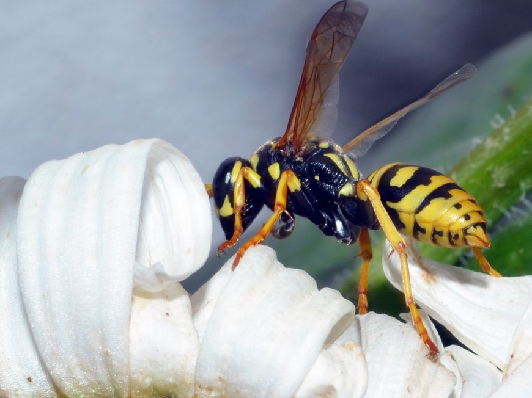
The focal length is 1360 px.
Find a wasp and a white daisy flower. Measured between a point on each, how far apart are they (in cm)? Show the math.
Wasp: pixel (338, 176), depth ≈ 7.4 cm
White daisy flower: pixel (176, 355), depth ≈ 6.3 cm
Gap across the image ≈ 1.2 cm
Depth gap = 7.4 − 6.3 = 1.1 cm
Straight-line distance = √(gap across the image² + depth gap²) = √(1.2² + 1.1²) = 1.6 cm
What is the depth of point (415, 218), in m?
0.07
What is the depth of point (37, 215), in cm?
6.3
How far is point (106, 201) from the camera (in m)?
0.06
